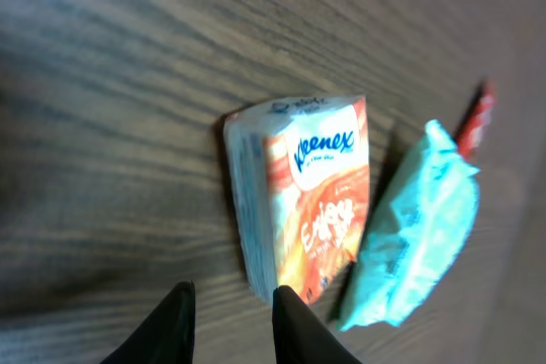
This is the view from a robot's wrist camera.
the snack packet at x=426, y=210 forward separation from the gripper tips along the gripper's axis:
8.9 cm
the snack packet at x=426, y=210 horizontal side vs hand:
right
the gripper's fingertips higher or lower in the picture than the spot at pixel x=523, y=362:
higher
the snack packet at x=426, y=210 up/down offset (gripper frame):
down: 2.0 cm
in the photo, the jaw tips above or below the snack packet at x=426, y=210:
below
